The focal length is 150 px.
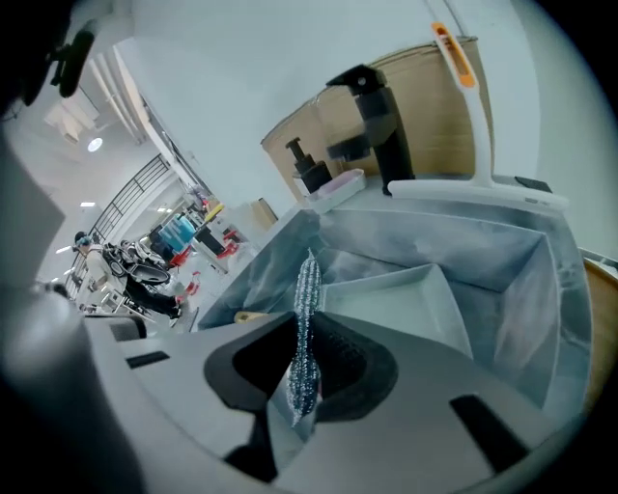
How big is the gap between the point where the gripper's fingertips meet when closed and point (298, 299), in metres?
0.008

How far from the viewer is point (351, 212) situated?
0.790 feet

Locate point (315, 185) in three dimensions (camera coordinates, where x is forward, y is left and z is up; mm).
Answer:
(316, -15, 127)

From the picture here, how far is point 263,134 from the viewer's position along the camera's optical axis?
440 millimetres

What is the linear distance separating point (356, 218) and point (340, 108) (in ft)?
0.753

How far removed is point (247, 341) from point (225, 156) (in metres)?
1.041

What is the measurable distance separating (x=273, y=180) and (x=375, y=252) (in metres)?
0.553

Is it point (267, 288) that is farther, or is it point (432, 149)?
point (267, 288)

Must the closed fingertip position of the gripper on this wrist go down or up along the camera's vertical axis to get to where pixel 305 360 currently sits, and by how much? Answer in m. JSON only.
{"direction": "down", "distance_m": 0.039}

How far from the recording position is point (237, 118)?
1.456ft

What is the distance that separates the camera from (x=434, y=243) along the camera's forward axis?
168 millimetres

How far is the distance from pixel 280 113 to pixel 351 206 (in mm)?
356

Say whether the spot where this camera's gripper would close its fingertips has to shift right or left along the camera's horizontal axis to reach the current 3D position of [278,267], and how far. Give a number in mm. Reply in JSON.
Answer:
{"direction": "left", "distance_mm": 62}

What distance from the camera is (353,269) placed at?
309 millimetres

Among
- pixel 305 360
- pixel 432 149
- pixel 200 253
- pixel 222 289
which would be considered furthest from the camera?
pixel 200 253

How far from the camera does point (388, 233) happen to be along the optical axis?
0.718 ft

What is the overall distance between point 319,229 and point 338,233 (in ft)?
0.197

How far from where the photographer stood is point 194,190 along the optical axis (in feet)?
11.357

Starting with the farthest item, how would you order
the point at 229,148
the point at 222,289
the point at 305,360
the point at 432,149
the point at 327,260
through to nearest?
the point at 229,148 → the point at 327,260 → the point at 222,289 → the point at 432,149 → the point at 305,360

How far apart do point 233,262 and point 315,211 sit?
2.183 feet

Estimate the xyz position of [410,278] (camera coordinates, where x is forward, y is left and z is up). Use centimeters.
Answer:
(21.1, -17.2, -6.1)

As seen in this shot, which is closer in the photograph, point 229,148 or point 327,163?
point 327,163

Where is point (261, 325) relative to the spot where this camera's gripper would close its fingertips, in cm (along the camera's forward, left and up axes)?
(-3.1, 2.1, 0.4)

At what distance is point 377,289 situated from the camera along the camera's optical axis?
243 millimetres

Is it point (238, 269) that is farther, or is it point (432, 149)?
point (238, 269)

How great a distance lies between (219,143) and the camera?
2.251ft

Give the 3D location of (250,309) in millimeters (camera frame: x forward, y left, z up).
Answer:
(296, 130, -151)
